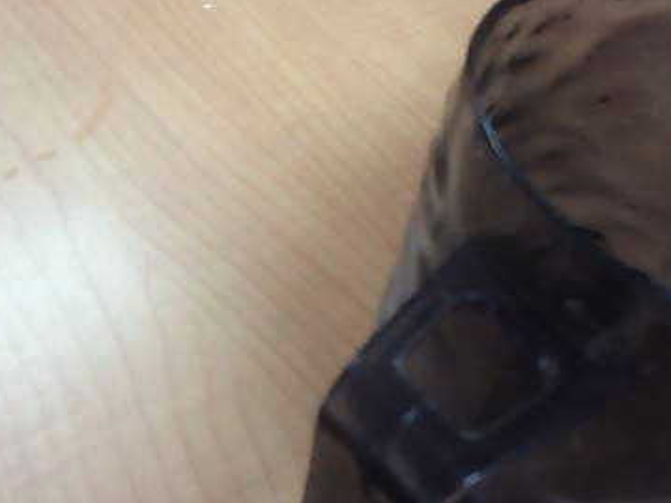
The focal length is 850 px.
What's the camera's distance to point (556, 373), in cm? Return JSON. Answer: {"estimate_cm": 9}
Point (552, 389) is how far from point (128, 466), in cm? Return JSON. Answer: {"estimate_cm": 10}
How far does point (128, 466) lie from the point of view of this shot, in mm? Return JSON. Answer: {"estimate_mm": 169}
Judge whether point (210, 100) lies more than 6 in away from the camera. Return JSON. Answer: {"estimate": true}
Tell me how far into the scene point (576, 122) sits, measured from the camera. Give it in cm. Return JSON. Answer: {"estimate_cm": 16}
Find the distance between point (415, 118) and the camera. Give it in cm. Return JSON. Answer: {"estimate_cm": 25}
